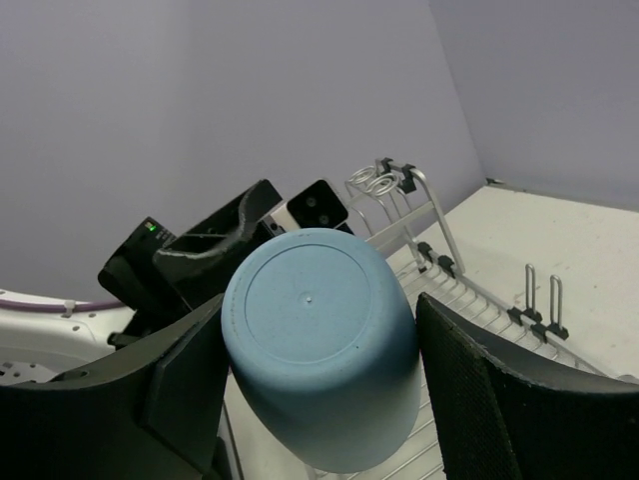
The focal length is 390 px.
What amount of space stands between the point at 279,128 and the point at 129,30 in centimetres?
27.5

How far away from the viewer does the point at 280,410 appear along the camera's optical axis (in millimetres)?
107

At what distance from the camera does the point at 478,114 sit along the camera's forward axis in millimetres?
816

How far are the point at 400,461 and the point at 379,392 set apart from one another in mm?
411

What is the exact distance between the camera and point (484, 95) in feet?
2.522

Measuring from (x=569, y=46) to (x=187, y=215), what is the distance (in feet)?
2.190

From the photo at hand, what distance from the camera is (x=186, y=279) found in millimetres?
229

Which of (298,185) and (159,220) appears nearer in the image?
(159,220)

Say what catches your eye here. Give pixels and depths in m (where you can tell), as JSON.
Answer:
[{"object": "rack", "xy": [469, 290]}, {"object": "blue cup", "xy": [311, 320], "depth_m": 0.106}]

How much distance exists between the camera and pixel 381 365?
0.105m

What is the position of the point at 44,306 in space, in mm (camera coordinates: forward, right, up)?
(367, -268, -57)

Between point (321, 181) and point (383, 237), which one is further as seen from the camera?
point (383, 237)

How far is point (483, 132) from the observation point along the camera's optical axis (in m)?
0.835

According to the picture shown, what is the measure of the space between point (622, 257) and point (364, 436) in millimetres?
579

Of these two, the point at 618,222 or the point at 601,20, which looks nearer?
the point at 601,20

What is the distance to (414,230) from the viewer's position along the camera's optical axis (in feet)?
2.895

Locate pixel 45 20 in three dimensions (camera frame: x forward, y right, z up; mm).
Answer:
(560, -406, 325)

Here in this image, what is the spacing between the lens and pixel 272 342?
0.104 metres
